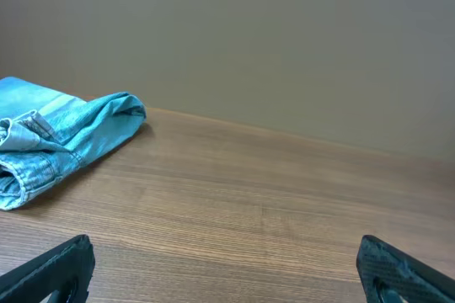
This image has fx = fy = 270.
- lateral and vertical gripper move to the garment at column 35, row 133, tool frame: Left 21.9 cm; down 4.5 cm.
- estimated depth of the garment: 31.0 cm.
